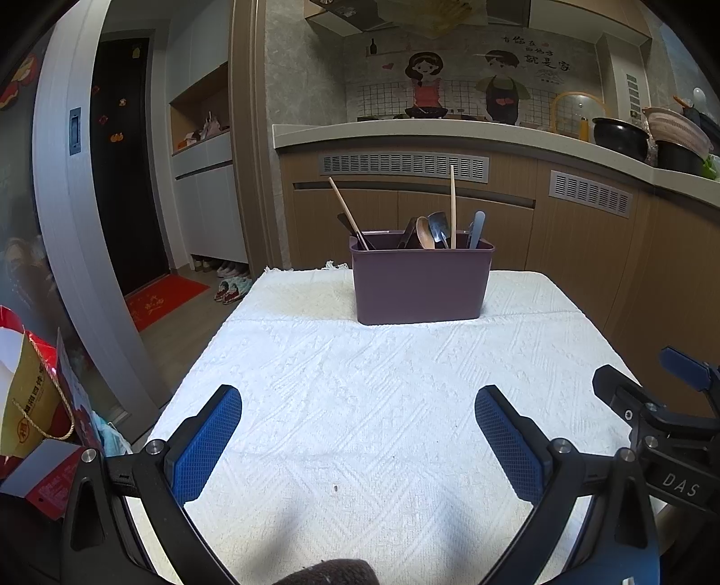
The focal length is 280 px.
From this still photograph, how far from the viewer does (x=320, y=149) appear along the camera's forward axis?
35.30 inches

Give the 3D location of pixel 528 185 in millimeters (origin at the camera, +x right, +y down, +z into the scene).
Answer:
(496, -350, 641)

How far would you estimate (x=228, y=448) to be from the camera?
0.210 metres

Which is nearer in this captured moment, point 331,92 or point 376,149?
point 376,149

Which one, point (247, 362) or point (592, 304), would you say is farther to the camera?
point (592, 304)

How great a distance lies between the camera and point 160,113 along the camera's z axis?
1315mm

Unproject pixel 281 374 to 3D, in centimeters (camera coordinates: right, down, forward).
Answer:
(-8.7, 7.7, 29.7)

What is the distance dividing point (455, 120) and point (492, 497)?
842 millimetres

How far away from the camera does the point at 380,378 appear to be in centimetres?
28.9

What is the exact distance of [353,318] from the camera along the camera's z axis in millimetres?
390

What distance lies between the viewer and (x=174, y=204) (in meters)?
1.760

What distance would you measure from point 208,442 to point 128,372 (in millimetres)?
886

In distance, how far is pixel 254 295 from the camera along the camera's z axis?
464 mm

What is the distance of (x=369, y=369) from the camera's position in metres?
0.302

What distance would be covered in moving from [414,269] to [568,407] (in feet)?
0.809

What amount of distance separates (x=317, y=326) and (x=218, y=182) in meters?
1.550

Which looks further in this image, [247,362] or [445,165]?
[445,165]
